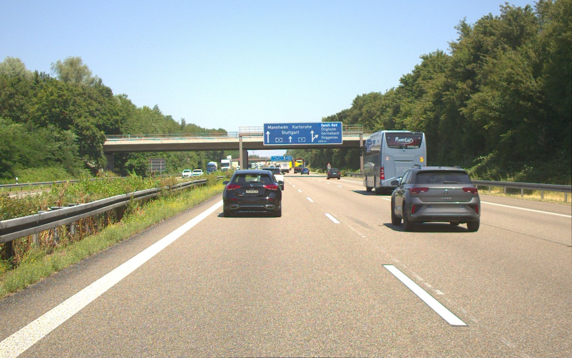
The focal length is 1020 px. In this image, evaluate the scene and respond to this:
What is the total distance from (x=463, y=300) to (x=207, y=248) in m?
7.96

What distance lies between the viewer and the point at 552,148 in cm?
6596

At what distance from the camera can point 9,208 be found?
48.7 feet

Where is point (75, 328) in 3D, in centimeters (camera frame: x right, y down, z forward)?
(-199, 144, 970)

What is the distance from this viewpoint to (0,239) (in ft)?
44.0

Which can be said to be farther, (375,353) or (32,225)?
(32,225)

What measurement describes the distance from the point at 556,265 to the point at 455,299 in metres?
4.70

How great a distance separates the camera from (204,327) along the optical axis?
9659mm

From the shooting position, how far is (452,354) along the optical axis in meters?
8.42

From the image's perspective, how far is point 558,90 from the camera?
58.7 meters

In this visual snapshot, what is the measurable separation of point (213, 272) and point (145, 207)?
51.4 ft

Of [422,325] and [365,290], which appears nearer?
[422,325]

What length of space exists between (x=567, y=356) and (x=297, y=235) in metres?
14.7

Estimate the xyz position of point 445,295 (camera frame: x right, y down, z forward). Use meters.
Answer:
(1.94, 1.44, 12.26)

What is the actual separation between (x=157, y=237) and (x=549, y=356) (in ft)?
46.6

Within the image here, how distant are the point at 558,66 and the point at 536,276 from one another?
158 ft

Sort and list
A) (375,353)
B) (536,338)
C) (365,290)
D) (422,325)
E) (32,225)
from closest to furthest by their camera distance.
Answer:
1. (375,353)
2. (536,338)
3. (422,325)
4. (365,290)
5. (32,225)

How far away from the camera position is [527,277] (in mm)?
14413

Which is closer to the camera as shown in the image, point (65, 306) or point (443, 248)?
point (65, 306)

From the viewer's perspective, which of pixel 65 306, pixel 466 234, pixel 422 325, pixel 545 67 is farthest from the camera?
pixel 545 67

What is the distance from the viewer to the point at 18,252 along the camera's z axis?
15710 millimetres

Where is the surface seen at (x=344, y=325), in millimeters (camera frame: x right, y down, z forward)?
(590, 1442, 9891)

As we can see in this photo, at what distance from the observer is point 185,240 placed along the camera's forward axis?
20.9 metres
